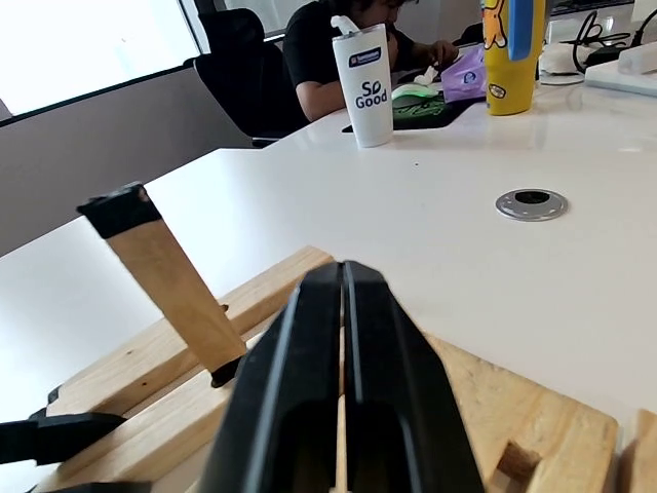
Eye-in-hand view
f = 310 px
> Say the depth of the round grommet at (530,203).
It's about 26.6 cm away.
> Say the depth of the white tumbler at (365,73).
It's about 48.1 cm away.
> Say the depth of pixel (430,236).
It's about 26.7 cm away.
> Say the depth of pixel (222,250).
It's about 34.7 cm away.
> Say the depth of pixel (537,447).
It's about 11.3 cm away.
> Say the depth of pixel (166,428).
It's about 16.7 cm away.
